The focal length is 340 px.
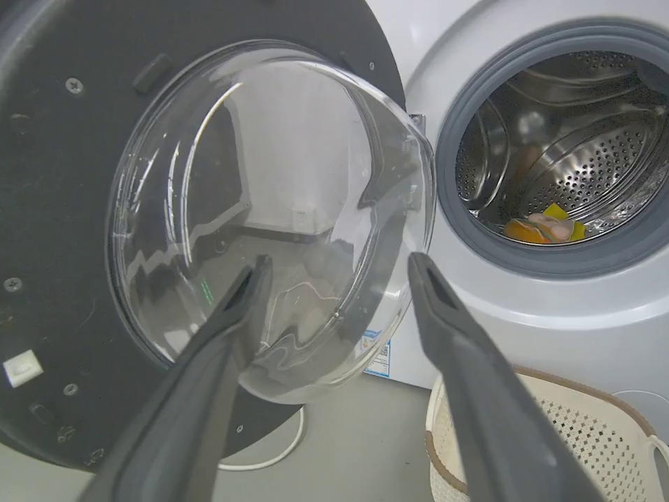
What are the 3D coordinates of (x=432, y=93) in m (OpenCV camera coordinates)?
(0.134, -0.216, 0.456)

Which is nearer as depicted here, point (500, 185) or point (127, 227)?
point (127, 227)

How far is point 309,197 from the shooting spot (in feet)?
0.895

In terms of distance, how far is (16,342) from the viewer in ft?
0.593

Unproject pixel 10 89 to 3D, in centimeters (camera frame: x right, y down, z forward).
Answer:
(-15.3, -7.6, 15.5)

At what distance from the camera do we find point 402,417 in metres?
0.667

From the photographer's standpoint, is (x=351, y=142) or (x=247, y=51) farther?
(x=351, y=142)

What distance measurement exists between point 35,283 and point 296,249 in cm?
16.0

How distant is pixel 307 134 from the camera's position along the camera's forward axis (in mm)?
261

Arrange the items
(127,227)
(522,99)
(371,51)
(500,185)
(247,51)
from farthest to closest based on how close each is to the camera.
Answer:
(500,185)
(522,99)
(371,51)
(247,51)
(127,227)

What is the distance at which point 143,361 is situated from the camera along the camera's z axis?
9.43 inches

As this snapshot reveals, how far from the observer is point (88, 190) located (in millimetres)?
191

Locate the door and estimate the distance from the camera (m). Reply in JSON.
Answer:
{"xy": [5, 175], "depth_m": 0.161}

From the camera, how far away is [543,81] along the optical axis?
67.9 cm

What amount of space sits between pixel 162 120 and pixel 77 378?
16.7 centimetres

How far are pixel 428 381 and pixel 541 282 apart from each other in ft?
0.981

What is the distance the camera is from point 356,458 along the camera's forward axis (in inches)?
23.95

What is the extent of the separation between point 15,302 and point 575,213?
883 millimetres
